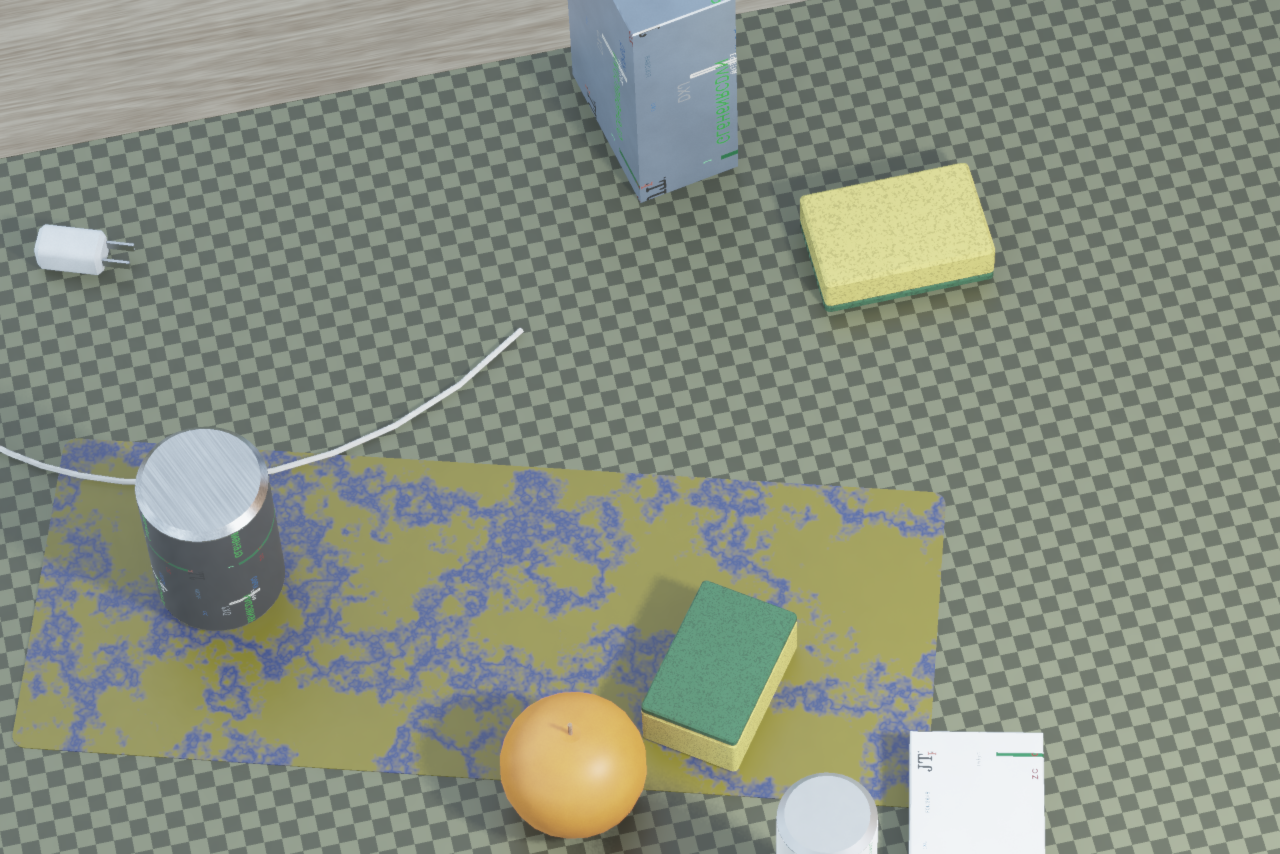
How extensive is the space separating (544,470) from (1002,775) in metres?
0.336

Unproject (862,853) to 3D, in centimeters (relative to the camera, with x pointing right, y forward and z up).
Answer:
(11.6, 251.0, -22.3)

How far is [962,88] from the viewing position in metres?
2.918

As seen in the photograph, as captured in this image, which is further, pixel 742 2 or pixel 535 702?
pixel 742 2

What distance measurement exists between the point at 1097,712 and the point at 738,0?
1426 mm

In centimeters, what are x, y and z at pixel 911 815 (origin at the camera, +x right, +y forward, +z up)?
(14.8, 263.0, -21.2)

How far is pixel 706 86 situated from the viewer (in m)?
2.808

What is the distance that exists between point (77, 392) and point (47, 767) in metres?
0.247

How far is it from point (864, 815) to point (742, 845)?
15.7cm

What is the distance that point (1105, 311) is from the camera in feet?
9.289

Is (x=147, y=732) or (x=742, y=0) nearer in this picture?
(x=147, y=732)

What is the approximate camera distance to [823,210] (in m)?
2.838

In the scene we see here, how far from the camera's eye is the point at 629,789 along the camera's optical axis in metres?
2.619

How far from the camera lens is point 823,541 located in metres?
2.754

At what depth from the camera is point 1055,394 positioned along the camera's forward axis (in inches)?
110.33

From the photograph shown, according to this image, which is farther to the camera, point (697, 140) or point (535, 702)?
point (697, 140)

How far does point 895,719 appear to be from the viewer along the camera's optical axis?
106.03 inches
